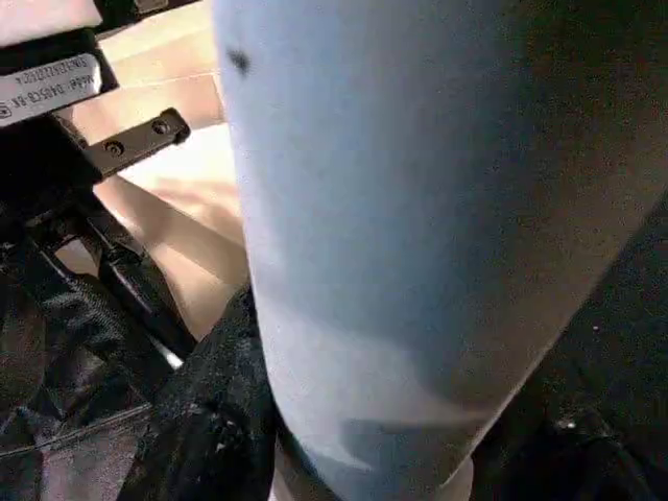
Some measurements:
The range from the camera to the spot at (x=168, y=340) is 15.0 cm.
